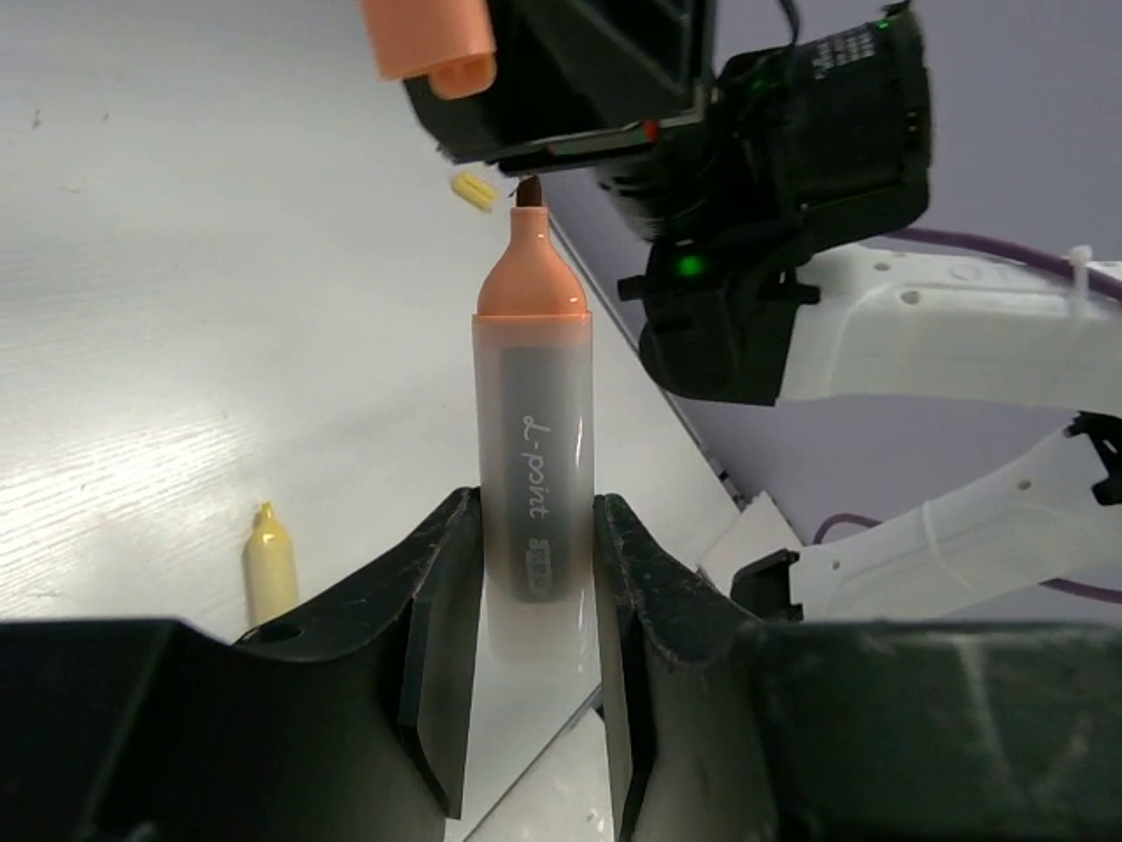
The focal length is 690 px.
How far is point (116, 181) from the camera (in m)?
0.44
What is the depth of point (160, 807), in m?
0.04
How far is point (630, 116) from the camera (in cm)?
16.5
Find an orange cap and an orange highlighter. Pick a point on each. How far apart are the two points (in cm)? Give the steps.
Orange cap: at (439, 39), depth ≈ 12.7 cm
Orange highlighter: at (532, 325), depth ≈ 13.1 cm
Gap in the image plane ≈ 5.6 cm
Depth gap = 13.1 − 12.7 = 0.4 cm
Total distance = √(gap in the image plane² + depth gap²) = √(5.6² + 0.4²) = 5.6 cm
